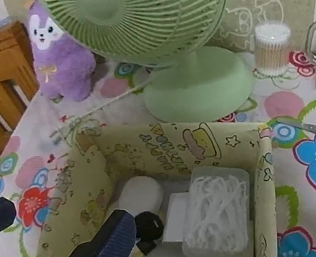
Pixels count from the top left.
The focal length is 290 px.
i need the depth for the white oval case @ (142, 194) Answer: Approximately 30.1 cm
how far away is the yellow cartoon-print storage box @ (263, 189) from the camera in this shot Answer: Approximately 20.8 cm
For this image, determine the depth of the cotton-swab jar @ (272, 48). Answer: Approximately 38.2 cm
Can you tell me which is farther away, the surface at (12, 36) or the surface at (158, 225)? Answer: The surface at (12, 36)
Which one is closer up, the surface at (182, 148) or the surface at (238, 224)? Answer: The surface at (238, 224)
depth of the surface at (196, 20) Answer: Approximately 25.2 cm
Depth of the surface at (15, 83) from the viewer? Answer: Approximately 69.2 cm
